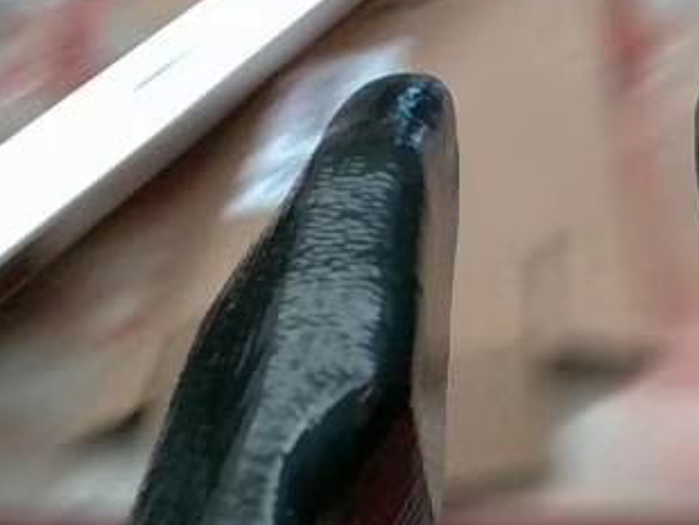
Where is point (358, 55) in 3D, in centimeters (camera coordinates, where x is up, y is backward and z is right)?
(7.9, -35.1, 0.4)

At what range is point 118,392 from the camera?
24.7 centimetres

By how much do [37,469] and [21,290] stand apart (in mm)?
75

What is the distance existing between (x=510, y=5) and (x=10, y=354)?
211mm

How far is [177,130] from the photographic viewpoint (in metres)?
0.312

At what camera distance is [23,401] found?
25.7 cm

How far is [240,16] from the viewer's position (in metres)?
0.351

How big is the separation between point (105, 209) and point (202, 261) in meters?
0.048

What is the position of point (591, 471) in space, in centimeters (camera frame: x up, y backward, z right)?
(-4.1, -17.7, 4.7)

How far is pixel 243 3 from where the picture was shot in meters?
0.362

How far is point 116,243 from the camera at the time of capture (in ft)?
0.982

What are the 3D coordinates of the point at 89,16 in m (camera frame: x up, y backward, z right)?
(0.137, -0.530, -0.143)

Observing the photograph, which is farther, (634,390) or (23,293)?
(23,293)

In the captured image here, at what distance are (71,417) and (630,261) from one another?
14.4cm

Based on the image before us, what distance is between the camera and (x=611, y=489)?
174 mm

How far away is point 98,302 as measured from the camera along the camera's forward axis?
279 mm

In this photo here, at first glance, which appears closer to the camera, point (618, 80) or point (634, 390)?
point (634, 390)

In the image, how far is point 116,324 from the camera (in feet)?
0.877

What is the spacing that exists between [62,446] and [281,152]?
115 millimetres
